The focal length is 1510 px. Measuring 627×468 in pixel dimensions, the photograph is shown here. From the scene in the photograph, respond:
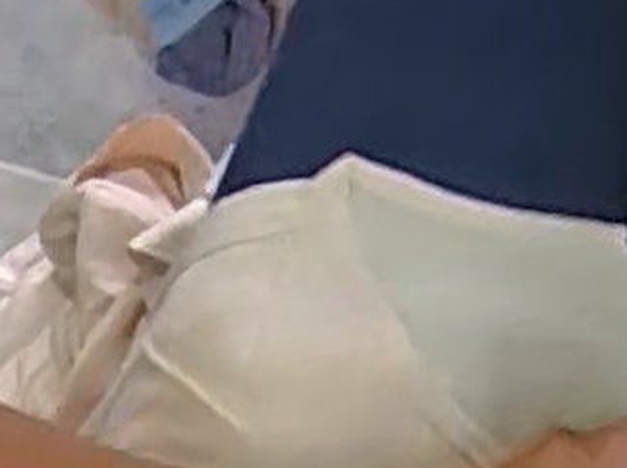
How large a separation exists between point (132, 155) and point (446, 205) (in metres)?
0.32

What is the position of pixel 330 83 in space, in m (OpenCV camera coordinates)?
(0.006, -0.050, 0.497)

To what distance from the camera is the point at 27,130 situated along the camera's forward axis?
59.10 inches

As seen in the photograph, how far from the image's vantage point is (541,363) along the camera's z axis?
404 mm

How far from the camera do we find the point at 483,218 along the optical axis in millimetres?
431

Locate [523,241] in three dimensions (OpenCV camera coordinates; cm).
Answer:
(5.9, 0.2, 42.8)

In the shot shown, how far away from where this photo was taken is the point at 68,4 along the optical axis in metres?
1.50

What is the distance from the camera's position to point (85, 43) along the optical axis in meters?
1.47

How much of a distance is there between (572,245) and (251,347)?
9.7 centimetres

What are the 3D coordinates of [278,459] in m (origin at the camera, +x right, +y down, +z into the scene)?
(-0.009, 0.059, 0.396)

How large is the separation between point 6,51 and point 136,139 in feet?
2.83

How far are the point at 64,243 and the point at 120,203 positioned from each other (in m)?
0.08

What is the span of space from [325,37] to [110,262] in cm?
20.3

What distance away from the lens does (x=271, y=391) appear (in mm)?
395

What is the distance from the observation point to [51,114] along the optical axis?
1487 millimetres

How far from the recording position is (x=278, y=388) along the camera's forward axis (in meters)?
0.40

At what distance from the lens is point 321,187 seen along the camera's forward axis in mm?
431

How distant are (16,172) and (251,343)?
112.5 cm
